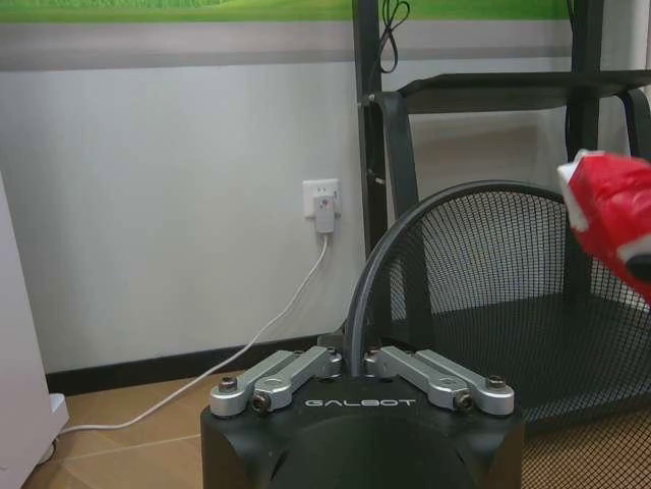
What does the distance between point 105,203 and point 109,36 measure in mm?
334

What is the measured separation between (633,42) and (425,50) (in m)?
0.46

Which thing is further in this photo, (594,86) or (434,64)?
(434,64)

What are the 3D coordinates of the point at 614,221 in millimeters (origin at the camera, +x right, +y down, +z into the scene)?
(105, -10, 145)

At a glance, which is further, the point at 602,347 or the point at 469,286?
the point at 469,286

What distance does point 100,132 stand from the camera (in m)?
0.82

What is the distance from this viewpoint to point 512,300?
105.7 centimetres

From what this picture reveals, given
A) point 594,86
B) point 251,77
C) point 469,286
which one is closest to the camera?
point 594,86

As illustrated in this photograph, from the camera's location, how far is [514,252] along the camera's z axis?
103.9cm

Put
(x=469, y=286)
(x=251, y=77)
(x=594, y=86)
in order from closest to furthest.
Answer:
(x=594, y=86)
(x=251, y=77)
(x=469, y=286)

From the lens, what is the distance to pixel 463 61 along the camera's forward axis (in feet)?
3.12

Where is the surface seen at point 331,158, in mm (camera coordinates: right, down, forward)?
(10, -211, 929)

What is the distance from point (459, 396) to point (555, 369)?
0.67 metres

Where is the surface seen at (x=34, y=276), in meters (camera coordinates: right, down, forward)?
(-0.623, 0.057, 0.847)

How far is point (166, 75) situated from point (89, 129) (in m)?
0.19

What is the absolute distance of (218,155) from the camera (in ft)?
2.88

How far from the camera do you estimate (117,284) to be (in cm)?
88.4

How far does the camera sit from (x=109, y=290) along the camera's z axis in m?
0.88

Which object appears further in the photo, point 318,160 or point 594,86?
point 318,160

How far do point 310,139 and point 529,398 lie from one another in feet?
2.18

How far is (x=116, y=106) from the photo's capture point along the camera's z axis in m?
0.82

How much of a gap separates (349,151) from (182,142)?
14.57 inches

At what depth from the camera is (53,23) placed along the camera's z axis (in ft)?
2.53
